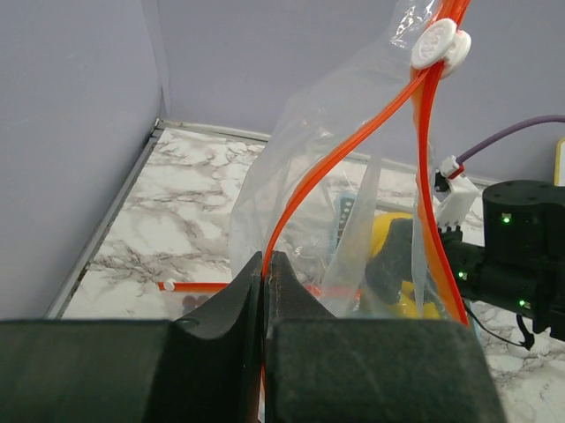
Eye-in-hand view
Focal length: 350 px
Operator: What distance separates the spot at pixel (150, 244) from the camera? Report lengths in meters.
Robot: 0.567 meters
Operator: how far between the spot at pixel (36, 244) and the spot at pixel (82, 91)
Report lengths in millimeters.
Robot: 223 millimeters
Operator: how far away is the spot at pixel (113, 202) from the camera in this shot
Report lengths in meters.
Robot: 0.629 meters
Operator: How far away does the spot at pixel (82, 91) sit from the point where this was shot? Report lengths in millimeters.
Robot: 488 millimeters
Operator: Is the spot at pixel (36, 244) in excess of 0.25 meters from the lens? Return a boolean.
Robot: true
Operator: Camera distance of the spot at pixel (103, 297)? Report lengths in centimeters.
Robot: 49.8 centimeters
